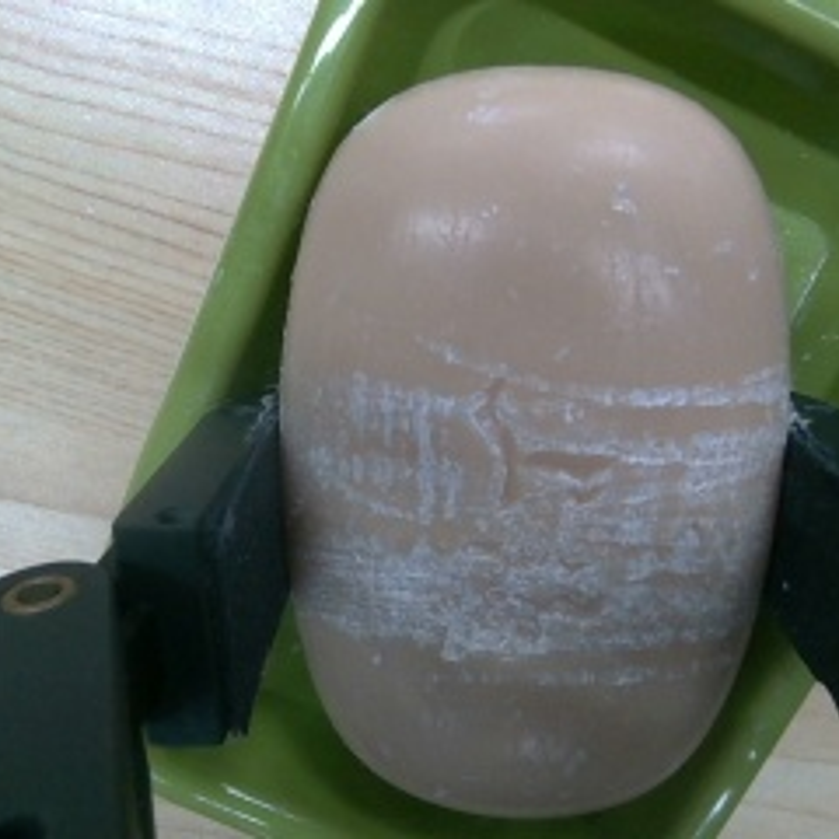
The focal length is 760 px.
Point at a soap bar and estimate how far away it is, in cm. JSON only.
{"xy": [533, 382], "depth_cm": 7.1}
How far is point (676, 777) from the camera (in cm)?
11.1
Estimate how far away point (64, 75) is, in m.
0.121
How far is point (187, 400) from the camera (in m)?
0.081
